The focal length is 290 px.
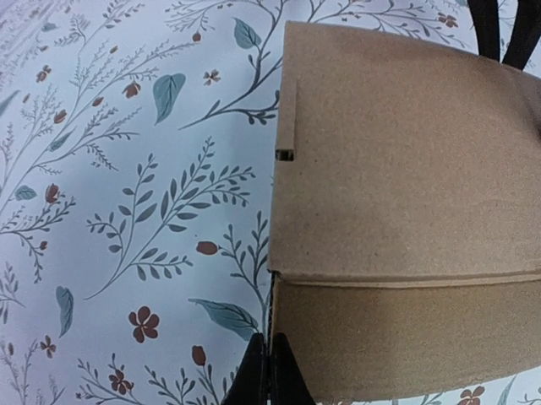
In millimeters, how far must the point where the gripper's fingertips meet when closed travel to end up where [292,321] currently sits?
20

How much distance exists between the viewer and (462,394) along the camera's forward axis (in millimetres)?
99

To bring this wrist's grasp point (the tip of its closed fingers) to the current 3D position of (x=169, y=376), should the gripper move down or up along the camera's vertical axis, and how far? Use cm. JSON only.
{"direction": "down", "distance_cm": 2.9}

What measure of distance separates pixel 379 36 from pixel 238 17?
0.109 meters

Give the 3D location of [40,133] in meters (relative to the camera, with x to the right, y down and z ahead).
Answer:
(-0.152, -0.043, 0.148)

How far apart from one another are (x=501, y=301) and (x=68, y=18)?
38.3 cm

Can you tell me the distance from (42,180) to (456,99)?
21.3 cm

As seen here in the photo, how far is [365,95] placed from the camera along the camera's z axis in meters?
0.086

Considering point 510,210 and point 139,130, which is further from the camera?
point 139,130

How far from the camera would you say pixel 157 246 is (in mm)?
126

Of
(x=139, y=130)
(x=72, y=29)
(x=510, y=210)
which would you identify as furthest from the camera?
(x=72, y=29)

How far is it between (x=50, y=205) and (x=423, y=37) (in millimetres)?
258

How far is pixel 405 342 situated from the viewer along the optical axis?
0.111 m

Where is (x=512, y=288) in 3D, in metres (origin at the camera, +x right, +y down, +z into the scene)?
(0.136, 0.050, 0.115)

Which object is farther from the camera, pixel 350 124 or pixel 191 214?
pixel 191 214

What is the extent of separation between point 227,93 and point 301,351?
131mm

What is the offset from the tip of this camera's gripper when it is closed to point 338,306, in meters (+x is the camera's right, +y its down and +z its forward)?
(0.029, -0.007, 0.019)

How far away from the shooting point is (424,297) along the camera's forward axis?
0.115m

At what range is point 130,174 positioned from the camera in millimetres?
136

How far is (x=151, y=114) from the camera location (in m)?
0.145

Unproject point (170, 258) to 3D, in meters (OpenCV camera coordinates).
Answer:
(-0.044, 0.028, 0.124)

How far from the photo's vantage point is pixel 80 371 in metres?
0.109

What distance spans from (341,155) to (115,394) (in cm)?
14.9

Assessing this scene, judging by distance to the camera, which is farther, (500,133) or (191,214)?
(191,214)

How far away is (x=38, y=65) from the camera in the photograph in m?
0.167

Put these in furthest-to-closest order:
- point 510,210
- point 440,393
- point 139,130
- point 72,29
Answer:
1. point 72,29
2. point 139,130
3. point 440,393
4. point 510,210

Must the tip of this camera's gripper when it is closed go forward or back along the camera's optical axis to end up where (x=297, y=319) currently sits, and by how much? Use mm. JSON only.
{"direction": "forward", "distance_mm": 18}
